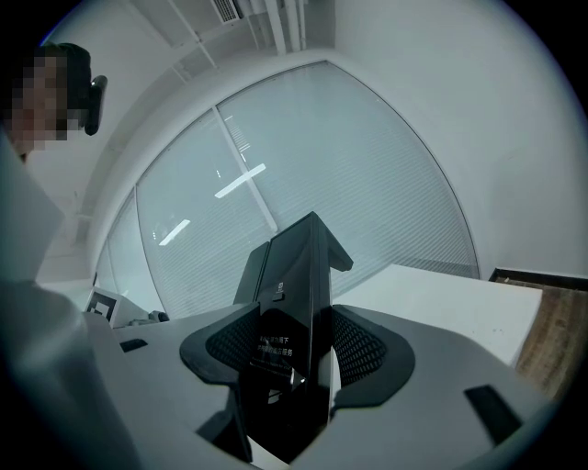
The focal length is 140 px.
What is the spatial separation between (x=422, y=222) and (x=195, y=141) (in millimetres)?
1534

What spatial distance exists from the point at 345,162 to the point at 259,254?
2.299ft

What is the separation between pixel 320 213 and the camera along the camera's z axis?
0.652 m

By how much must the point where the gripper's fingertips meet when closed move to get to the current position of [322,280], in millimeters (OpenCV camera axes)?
(31, -15, 3)

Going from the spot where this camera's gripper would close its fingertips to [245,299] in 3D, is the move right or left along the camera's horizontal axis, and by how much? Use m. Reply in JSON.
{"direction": "left", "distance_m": 0.043}

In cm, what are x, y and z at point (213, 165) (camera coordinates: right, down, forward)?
(-49.4, -42.3, 73.5)

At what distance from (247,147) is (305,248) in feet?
2.762

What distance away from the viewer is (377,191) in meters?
0.617

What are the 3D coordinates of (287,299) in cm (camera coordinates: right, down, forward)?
(-0.6, 5.4, 10.8)

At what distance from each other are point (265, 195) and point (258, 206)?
0.201ft

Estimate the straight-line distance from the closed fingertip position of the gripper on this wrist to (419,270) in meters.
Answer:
0.547

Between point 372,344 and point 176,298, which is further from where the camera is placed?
point 176,298

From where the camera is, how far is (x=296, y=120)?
692 millimetres

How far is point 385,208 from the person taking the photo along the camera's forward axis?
608mm

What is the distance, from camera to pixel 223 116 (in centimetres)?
75.9

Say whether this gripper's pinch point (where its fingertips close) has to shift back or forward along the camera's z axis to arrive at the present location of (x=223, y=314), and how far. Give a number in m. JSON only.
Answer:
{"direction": "back", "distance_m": 0.026}

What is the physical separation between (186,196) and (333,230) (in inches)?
35.90

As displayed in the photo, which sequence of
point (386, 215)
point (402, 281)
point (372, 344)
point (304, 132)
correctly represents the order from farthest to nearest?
point (304, 132) > point (386, 215) > point (402, 281) > point (372, 344)

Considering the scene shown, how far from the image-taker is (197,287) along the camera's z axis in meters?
0.700

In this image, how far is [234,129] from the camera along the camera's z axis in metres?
0.737

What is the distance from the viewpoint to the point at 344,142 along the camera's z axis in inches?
25.61

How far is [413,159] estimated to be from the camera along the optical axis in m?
0.590

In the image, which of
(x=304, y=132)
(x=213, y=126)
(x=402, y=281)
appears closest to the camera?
(x=402, y=281)

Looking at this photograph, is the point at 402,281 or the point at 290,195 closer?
the point at 402,281

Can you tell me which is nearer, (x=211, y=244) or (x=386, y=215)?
(x=386, y=215)

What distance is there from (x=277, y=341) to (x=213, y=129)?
3.909 feet

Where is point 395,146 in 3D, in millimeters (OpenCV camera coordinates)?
(581, -503, 609)
